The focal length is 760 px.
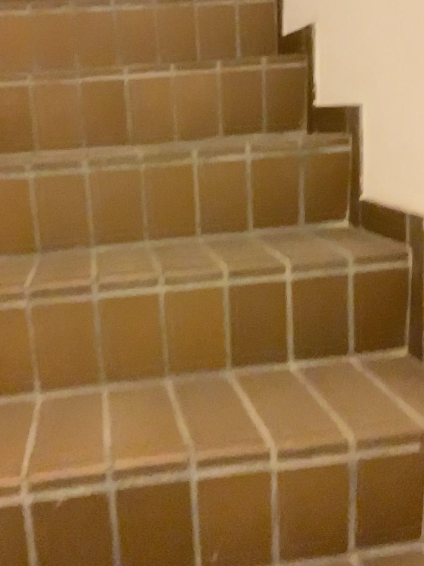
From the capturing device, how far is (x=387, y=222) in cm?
140

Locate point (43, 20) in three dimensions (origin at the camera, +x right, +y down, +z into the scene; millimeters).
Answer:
(-446, -693, 1954)

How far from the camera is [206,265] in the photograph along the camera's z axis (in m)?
1.28

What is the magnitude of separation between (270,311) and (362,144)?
451 mm

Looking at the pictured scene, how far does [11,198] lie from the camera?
4.75 ft

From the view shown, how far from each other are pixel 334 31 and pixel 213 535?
1075 mm

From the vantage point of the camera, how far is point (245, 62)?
5.83 ft

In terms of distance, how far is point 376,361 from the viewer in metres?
1.30

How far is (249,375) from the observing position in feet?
4.11

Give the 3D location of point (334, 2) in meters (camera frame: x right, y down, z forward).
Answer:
(0.26, -0.60, 1.59)

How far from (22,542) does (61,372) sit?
0.95ft

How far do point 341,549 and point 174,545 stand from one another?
23 centimetres

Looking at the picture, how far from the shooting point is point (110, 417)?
1107mm

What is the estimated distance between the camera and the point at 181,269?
1264 mm

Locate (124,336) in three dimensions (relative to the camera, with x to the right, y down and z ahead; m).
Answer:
(-0.14, 0.09, 1.25)

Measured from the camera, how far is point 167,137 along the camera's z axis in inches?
66.2

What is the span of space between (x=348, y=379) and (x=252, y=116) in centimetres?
74
